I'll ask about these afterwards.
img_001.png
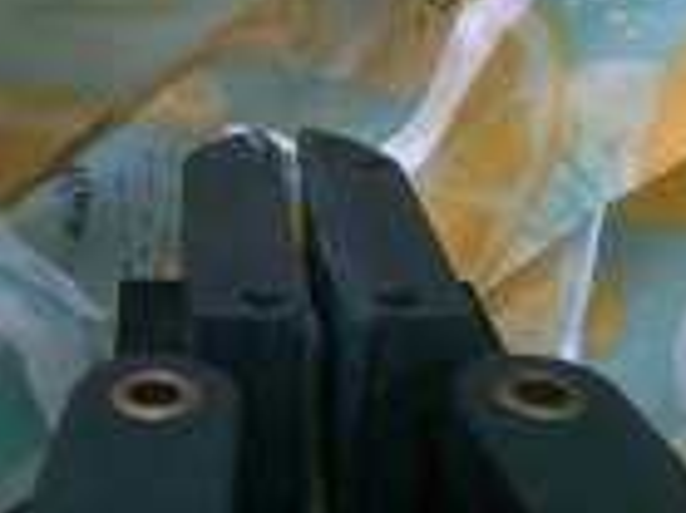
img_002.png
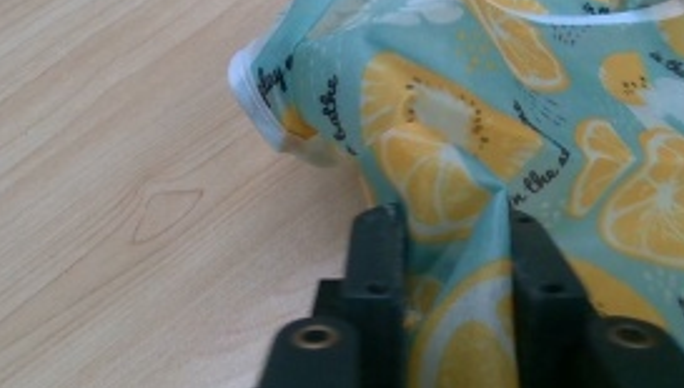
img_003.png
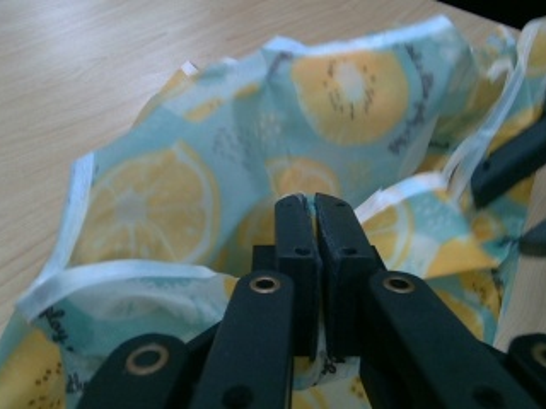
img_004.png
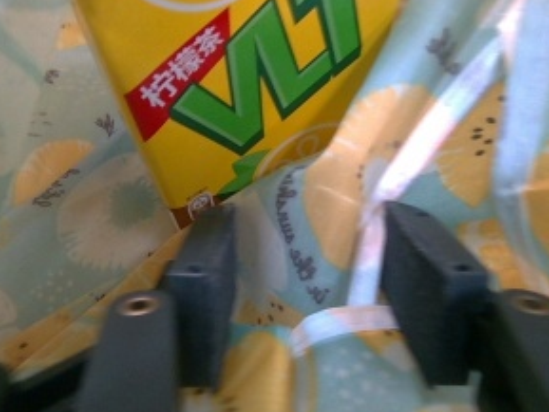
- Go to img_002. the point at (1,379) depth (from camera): 19.3 cm
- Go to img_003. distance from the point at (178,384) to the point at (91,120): 28.3 cm
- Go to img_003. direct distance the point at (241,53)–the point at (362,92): 26.3 cm
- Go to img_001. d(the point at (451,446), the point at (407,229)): 2.1 cm
